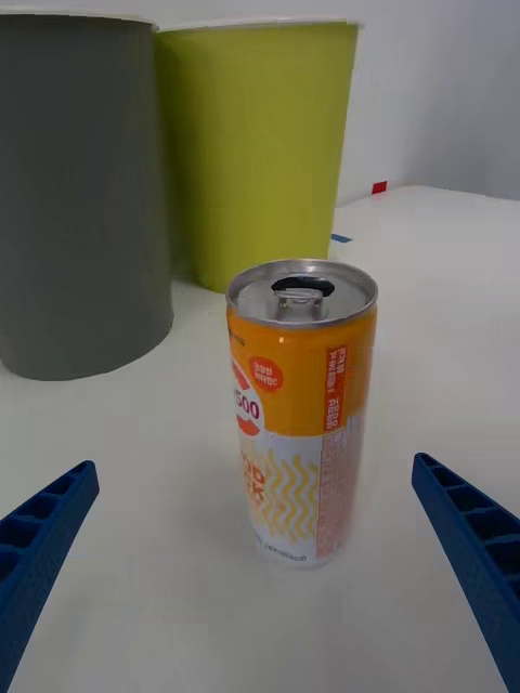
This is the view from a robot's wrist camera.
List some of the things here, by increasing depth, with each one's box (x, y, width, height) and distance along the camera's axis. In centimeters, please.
1. orange beverage can: [226, 260, 151, 306], 12.9 cm
2. dark gray bin: [0, 15, 172, 365], 29.8 cm
3. yellow-green bin: [156, 21, 202, 270], 33.9 cm
4. blue tape piece: [332, 233, 20, 11], 58.0 cm

